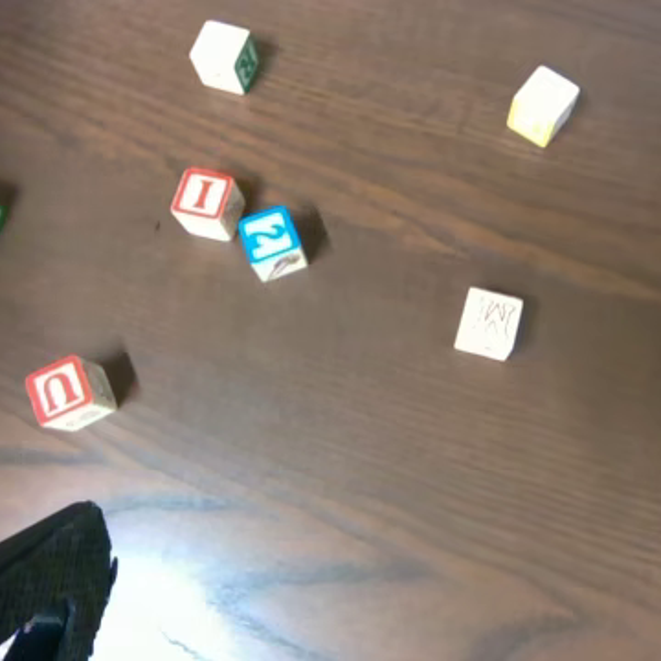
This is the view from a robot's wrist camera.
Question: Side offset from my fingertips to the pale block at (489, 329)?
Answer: From here, 2.0in right.

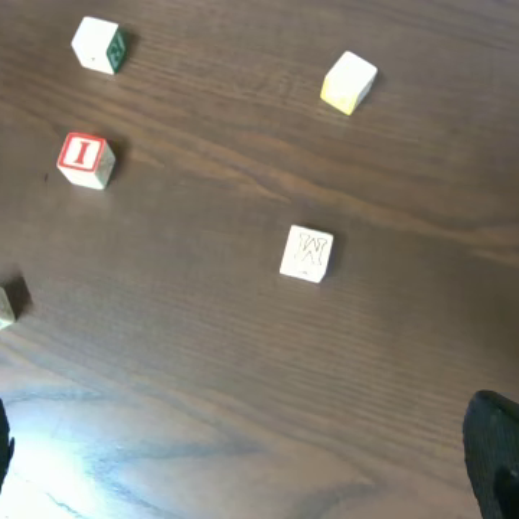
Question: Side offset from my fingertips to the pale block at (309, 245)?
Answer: From here, 2.1in right.

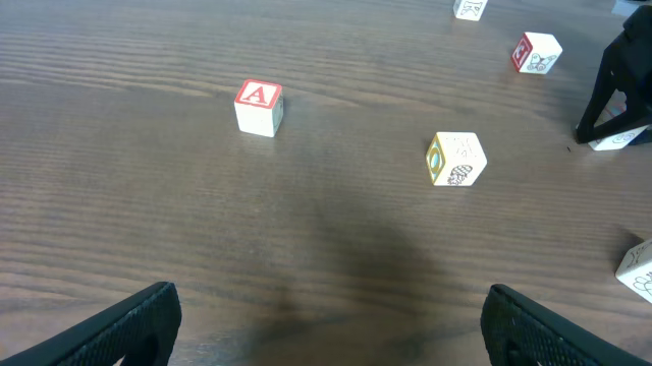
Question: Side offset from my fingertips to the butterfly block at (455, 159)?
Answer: From here, 3.5in right.

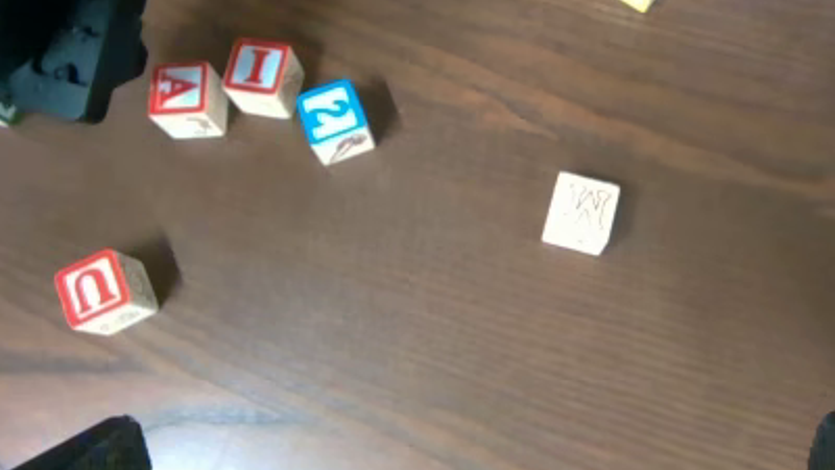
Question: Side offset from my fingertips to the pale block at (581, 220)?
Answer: From here, 2.0in right.

